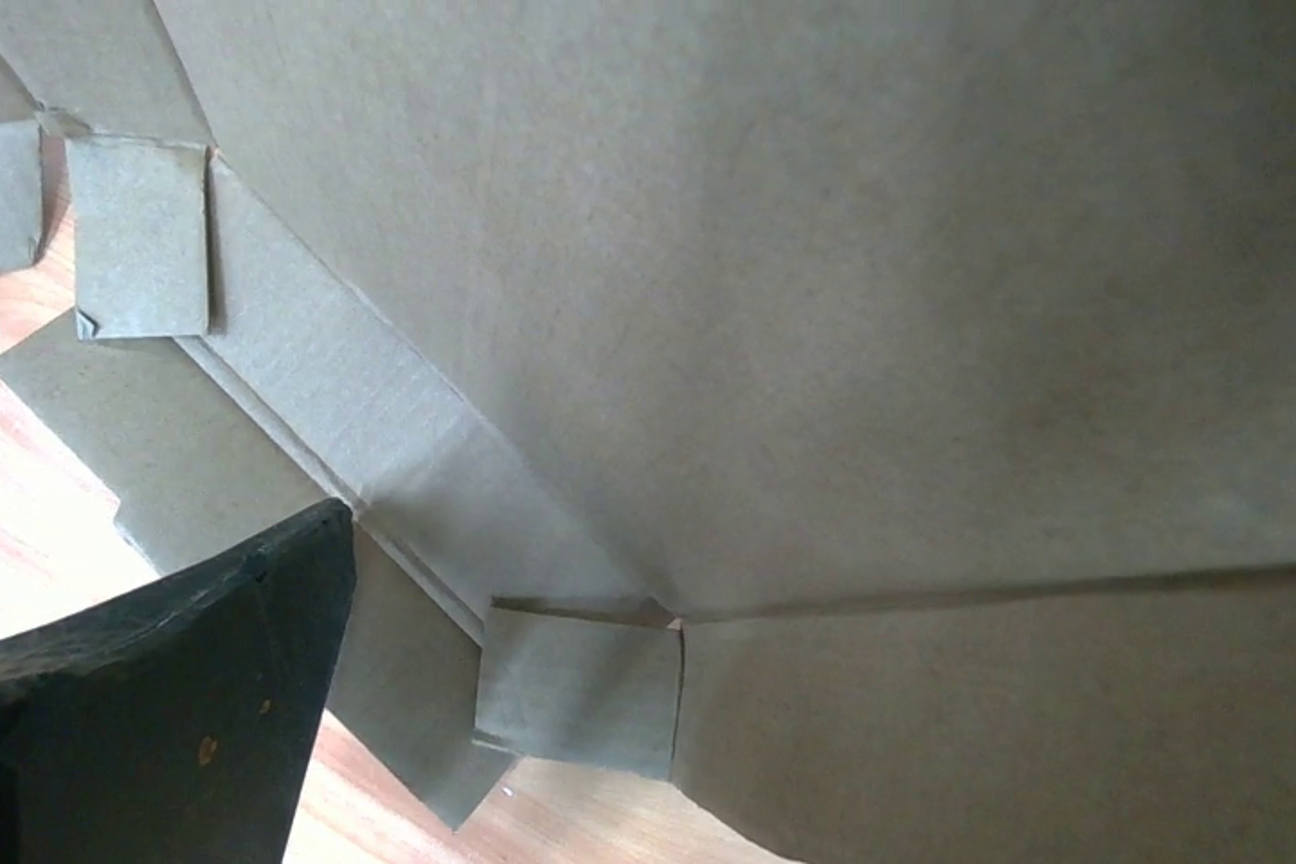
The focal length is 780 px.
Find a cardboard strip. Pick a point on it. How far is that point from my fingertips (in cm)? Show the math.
Where the fingertips would meet: pixel (557, 521), depth ~ 14.9 cm
Cardboard strip: pixel (576, 675), depth ~ 14.7 cm
Ahead = object depth - fingertip depth = 14.7 - 14.9 = -0.2 cm
Right of the fingertips ~ 0.4 cm
Down from the fingertips ~ 2.9 cm
Distance = sqrt(ahead**2 + right**2 + down**2) = sqrt((-0.2)**2 + 0.4**2 + 2.9**2) = 2.9 cm
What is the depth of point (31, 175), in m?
0.153
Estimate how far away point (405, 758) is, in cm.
15.4
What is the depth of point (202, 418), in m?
0.155
